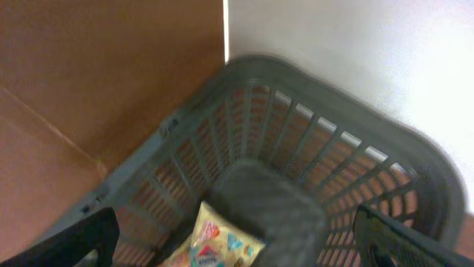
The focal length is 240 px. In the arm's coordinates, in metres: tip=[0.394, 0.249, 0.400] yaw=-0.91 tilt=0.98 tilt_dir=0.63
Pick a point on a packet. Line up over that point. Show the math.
Packet: at (224, 247)
Where the gripper would land: (228, 258)
Offset right in the image ≈ -0.007 m
Offset up in the image ≈ 0.017 m
Image right, in the arm's axes = (cos(yaw), sin(yaw)) = (cos(-0.91), sin(-0.91)) = (0.614, -0.790)
Image up, in the arm's axes = (-sin(yaw), cos(yaw)) = (0.790, 0.614)
Move = offset right × image right + offset up × image up = -0.007 × (0.614, -0.790) + 0.017 × (0.790, 0.614) = (0.009, 0.016) m
Goal = tip + move = (0.394, 0.249) + (0.009, 0.016) = (0.403, 0.265) m
Distance to move = √(0.009² + 0.016²) = 0.018 m
Lined up already (within 0.02 m)? 0.018 < 0.02, so yes
